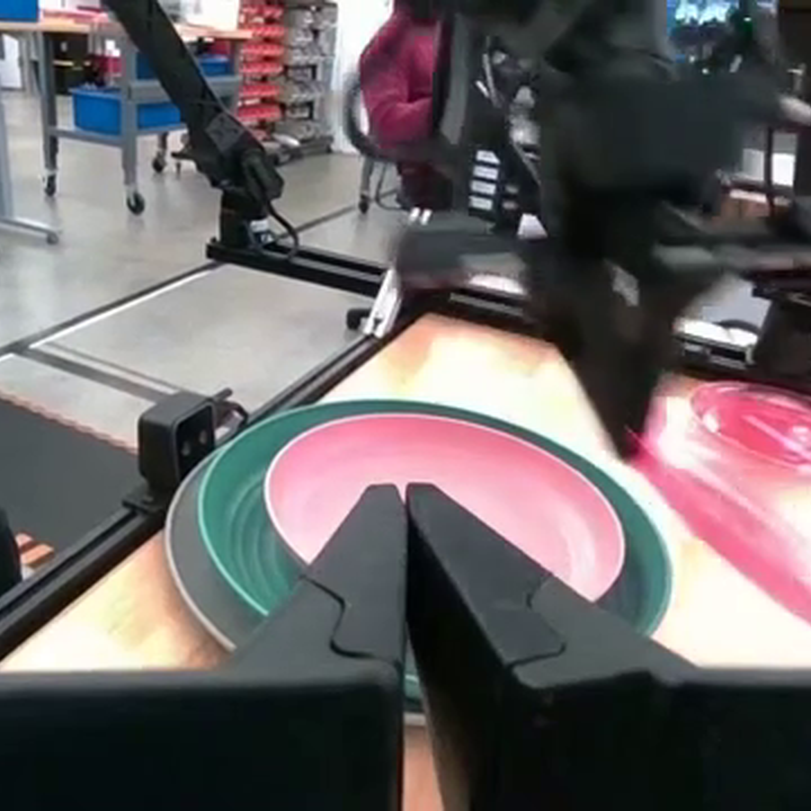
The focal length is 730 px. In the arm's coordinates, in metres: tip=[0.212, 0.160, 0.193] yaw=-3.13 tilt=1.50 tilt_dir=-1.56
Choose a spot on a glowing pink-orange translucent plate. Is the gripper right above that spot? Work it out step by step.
Glowing pink-orange translucent plate: pixel (508, 480)
Spot straight below the gripper: below the picture
Offset right in the picture: about 0.120 m
Offset up in the picture: about 0.304 m
Picture right, in the arm's axes = (cos(yaw), sin(yaw)) = (cos(-3.13), sin(-3.13)) = (-1.000, -0.012)
Picture up, in the arm's axes = (-sin(yaw), cos(yaw)) = (0.012, -1.000)
Move = offset right * picture right + offset up * picture up = 0.120 * (-1.000, -0.012) + 0.304 * (0.012, -1.000) = (-0.116, -0.305) m
Goal = tip + move = (0.212, 0.160) + (-0.116, -0.305) = (0.096, -0.145) m
Distance to move = sqrt((-0.116)^2 + (-0.305)^2) = 0.326 m
Lined up (within 0.02 m)? 0.326 >= 0.02, so no
